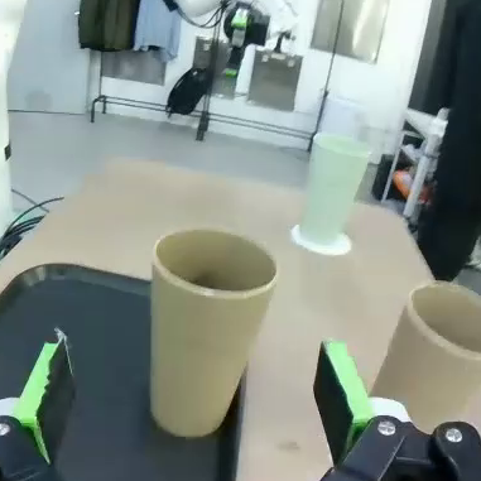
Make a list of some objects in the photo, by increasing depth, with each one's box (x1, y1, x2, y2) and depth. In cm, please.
- tan cup: [150, 230, 276, 437], 26.7 cm
- light green cup: [293, 133, 370, 255], 60.8 cm
- white coaster: [292, 225, 352, 256], 68.7 cm
- black backpack: [167, 68, 211, 116], 389.9 cm

